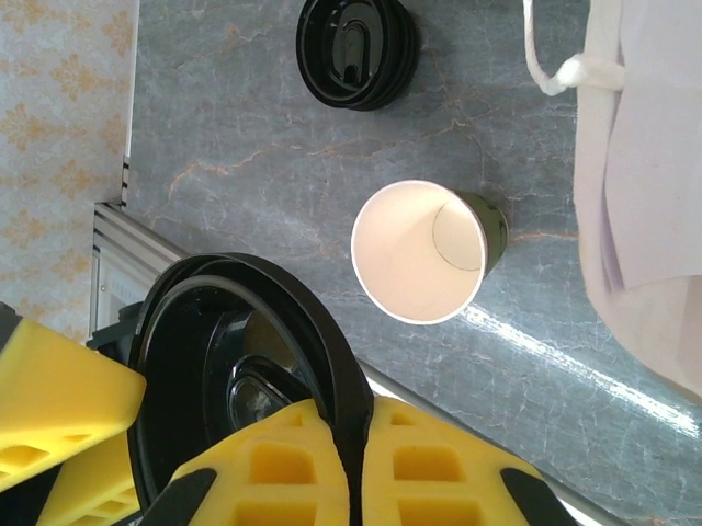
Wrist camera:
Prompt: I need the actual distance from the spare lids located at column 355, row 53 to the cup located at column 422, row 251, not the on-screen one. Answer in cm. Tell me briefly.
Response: roughly 16.1 cm

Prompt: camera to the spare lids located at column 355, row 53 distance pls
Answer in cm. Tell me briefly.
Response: About 32.6 cm from the camera.

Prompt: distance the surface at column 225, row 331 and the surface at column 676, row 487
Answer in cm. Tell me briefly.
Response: I'd say 34.4 cm.

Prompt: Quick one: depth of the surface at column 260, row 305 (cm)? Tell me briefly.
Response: The camera is 9.5 cm from the surface at column 260, row 305.

